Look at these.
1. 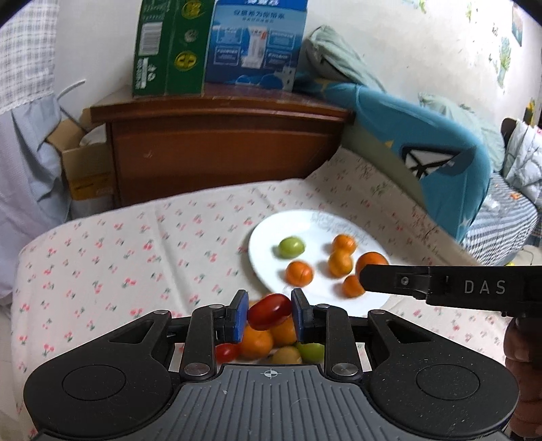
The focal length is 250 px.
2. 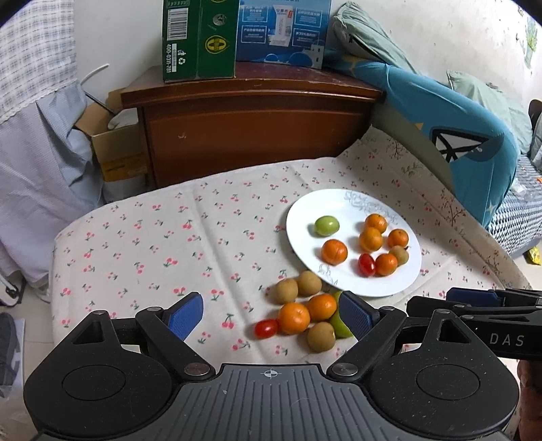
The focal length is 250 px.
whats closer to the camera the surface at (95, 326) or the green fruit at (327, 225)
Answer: The surface at (95, 326).
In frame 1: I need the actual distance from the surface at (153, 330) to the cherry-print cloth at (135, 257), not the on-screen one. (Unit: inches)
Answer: 9.7 inches.
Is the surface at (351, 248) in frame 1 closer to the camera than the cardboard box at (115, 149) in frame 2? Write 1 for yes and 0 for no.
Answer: 1
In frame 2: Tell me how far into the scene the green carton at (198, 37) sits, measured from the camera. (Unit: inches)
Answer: 10.9 inches.
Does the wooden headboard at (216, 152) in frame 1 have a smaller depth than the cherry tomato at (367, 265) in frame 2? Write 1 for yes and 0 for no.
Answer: 0
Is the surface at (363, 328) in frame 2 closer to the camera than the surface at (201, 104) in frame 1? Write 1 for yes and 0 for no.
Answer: 1
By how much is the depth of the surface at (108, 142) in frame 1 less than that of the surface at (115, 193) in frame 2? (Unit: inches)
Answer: 8.0 inches.
